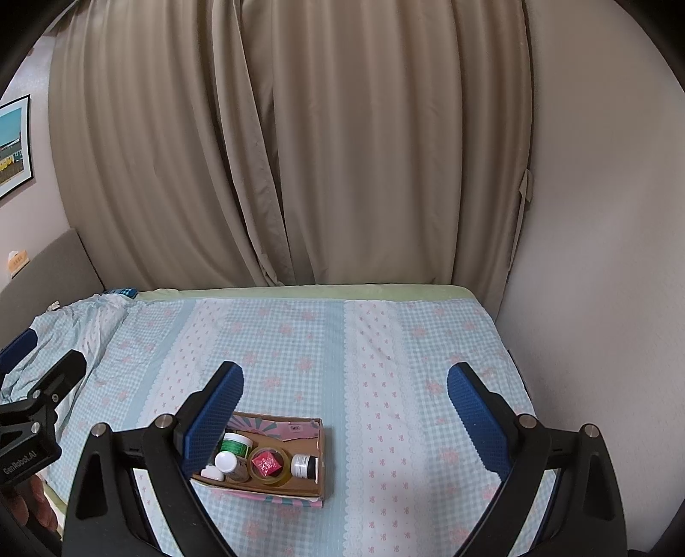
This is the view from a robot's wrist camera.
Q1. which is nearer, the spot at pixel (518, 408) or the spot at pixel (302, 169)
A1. The spot at pixel (518, 408).

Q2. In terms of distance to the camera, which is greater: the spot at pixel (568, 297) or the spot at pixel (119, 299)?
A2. The spot at pixel (119, 299).

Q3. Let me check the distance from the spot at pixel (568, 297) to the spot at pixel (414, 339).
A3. 49.1 cm.

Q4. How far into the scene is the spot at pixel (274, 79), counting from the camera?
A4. 53.5 cm.

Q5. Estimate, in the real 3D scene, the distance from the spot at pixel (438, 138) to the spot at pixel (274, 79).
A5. 49.7 cm.

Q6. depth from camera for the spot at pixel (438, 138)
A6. 63.4 cm.

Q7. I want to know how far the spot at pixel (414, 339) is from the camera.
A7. 72.7 cm.

